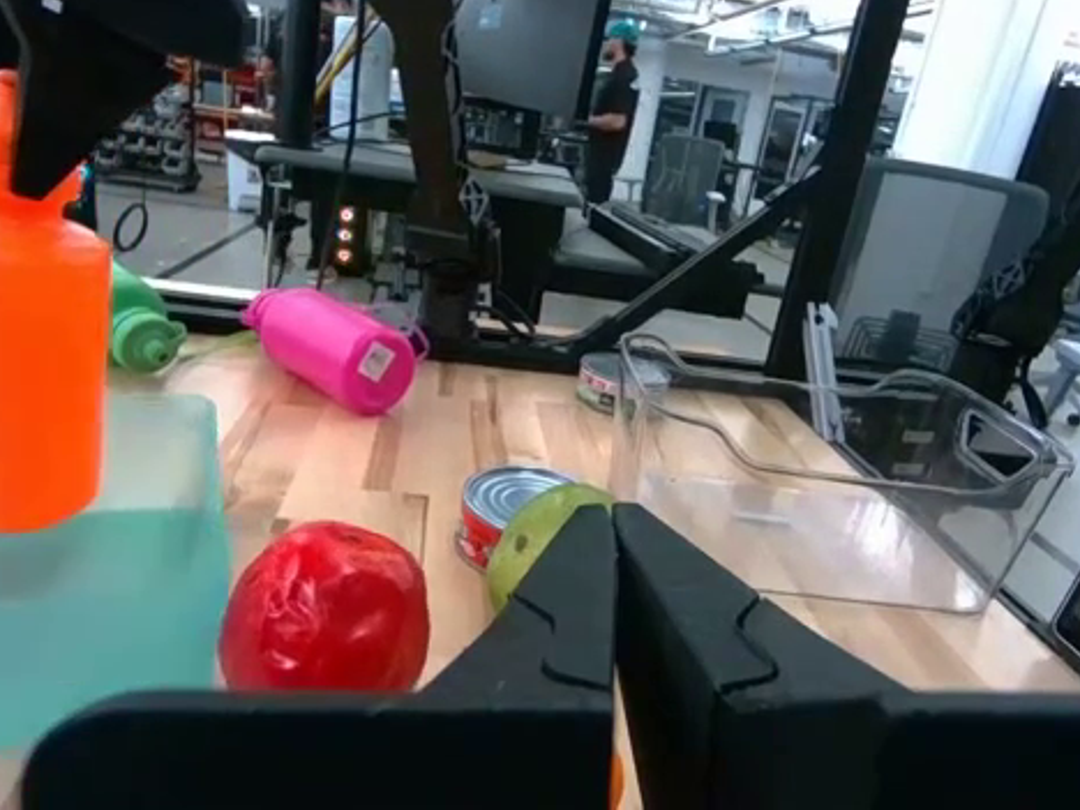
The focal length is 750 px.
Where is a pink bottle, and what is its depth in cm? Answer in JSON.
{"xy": [324, 340], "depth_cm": 58.9}
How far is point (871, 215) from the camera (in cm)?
202.6
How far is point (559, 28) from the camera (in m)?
1.03
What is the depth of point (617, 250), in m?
1.22
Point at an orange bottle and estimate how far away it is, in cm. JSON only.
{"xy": [8, 266], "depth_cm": 29.3}
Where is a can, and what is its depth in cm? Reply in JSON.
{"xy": [504, 488], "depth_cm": 44.5}
